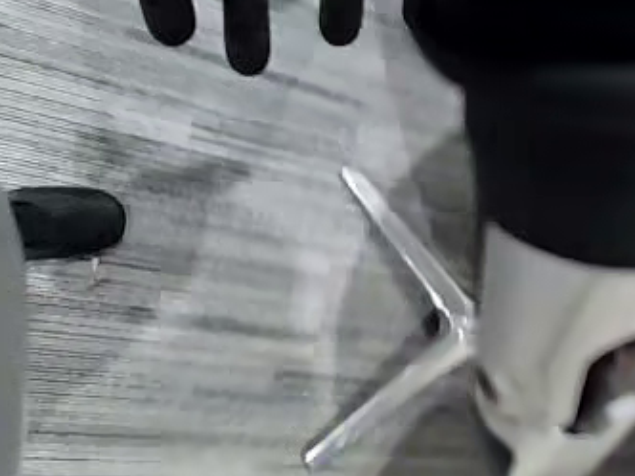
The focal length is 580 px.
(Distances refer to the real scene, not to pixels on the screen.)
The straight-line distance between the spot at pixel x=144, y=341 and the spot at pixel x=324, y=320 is 7.5 in.
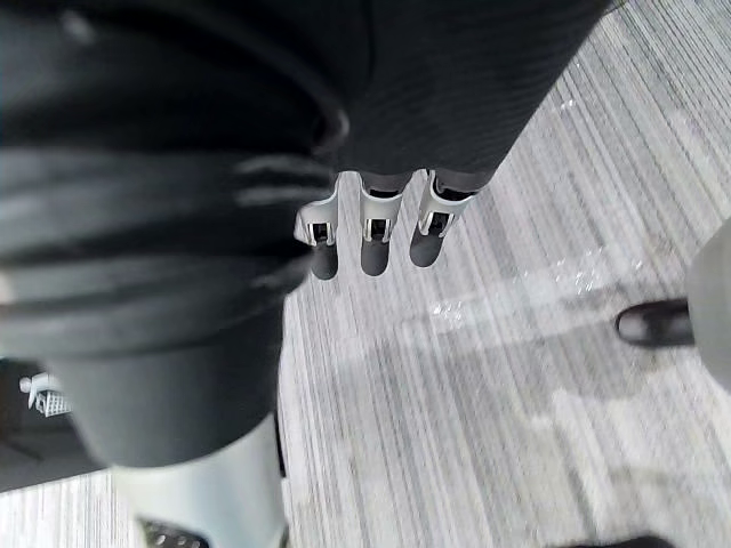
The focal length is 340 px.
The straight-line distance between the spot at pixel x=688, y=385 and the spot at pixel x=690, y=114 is 14.9 in.
